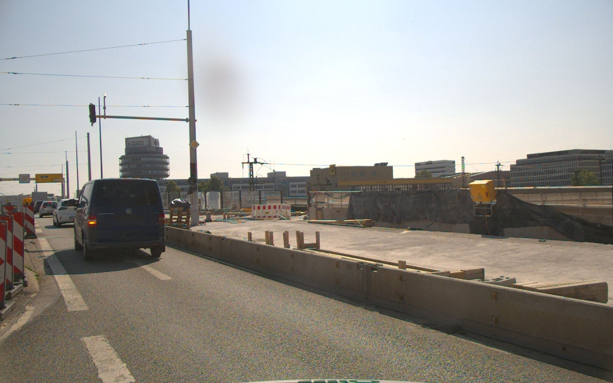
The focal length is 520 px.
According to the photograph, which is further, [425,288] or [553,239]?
[553,239]

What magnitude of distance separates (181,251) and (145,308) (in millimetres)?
7393

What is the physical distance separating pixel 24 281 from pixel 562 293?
8.44 metres

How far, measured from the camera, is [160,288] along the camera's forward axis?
8.83m

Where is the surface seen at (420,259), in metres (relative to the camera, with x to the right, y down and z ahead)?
(2.58, 1.61, 12.24)

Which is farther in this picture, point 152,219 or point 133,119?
point 133,119

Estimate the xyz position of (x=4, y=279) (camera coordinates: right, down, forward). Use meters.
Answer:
(-4.03, 1.14, 6.76)

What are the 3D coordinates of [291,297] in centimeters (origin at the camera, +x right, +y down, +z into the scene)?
(-30, 158, 785)

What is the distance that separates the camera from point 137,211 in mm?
11978

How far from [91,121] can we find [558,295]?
2375 cm

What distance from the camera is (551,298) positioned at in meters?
4.98

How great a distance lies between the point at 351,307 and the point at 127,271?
5917 millimetres

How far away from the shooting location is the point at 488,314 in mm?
5541

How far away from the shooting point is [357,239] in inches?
664

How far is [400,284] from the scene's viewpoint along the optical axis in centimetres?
679

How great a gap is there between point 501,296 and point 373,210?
17346 millimetres

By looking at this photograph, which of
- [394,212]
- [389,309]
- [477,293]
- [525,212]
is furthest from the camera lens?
[394,212]

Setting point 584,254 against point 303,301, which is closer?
point 303,301

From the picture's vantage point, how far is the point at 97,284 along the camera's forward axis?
30.7 ft

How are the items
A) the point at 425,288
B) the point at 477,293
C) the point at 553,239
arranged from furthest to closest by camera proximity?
the point at 553,239
the point at 425,288
the point at 477,293

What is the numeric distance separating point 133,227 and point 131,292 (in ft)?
11.8

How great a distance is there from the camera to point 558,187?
598 inches

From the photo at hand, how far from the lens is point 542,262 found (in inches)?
429
